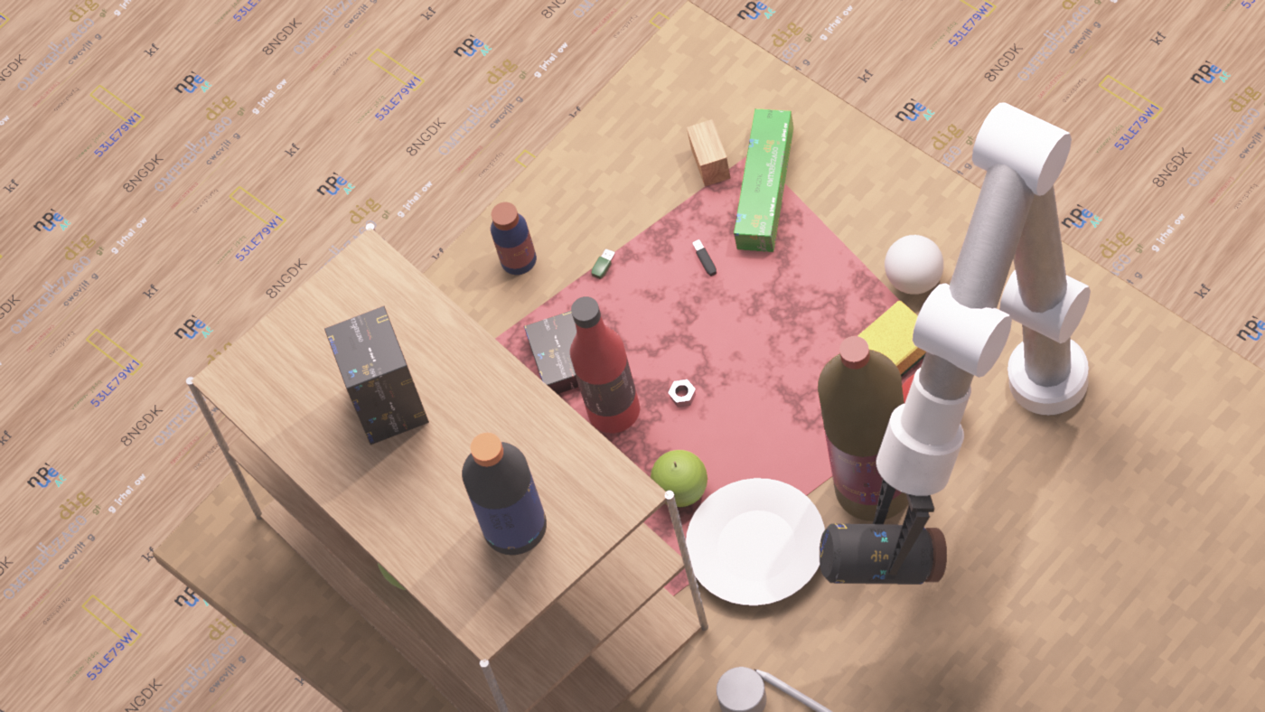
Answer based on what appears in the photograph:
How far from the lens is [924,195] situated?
3864mm

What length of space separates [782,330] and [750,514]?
0.24 m

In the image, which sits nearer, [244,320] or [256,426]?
[256,426]

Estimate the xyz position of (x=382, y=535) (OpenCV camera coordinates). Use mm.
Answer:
(-252, 181, 3377)

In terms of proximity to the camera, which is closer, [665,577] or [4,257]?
[665,577]

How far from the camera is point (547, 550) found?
334.4cm

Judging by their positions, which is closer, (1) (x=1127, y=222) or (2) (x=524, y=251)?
(2) (x=524, y=251)

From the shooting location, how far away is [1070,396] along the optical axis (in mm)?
3678

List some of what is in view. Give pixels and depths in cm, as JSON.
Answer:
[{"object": "box", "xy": [376, 375], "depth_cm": 332.5}, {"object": "bottle", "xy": [602, 370], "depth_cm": 364.1}]

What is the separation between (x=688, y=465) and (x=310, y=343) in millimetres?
452

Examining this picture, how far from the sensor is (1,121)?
487.7 cm

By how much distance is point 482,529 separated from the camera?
10.898 ft

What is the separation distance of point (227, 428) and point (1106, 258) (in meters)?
1.22

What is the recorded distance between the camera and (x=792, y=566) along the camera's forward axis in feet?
11.96

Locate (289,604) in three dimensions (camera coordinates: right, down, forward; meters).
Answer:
(-0.380, 0.276, 3.714)

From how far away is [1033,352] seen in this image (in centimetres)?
362.7

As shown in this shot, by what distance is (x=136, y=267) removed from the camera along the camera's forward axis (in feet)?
15.50

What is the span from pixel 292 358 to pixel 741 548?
1.795ft
